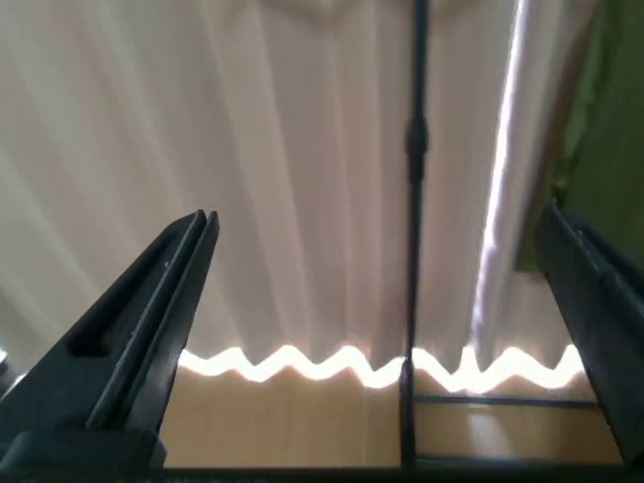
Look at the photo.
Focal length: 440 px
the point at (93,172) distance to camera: 89.2 cm
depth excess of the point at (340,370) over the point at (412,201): 60.7 cm
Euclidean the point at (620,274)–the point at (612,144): 67.7 cm
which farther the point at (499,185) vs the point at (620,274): the point at (499,185)
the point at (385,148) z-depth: 79.1 cm
